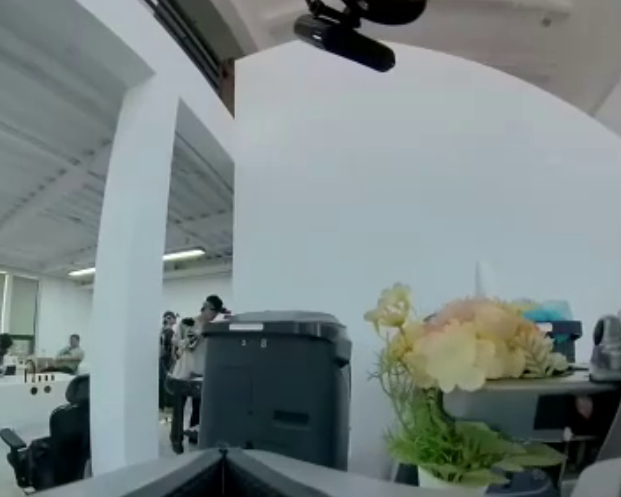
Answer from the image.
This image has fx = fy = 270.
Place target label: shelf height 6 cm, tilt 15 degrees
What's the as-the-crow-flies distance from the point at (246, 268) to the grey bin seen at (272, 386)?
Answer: 1.16 metres
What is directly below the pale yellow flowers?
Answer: Green leaves and a white pot
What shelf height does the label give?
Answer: The label gives a shelf height of 6 cm.
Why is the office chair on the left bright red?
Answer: The office chair on the left is actually black, not red.
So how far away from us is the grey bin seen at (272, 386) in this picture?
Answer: 0.82 metres
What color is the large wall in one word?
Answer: White
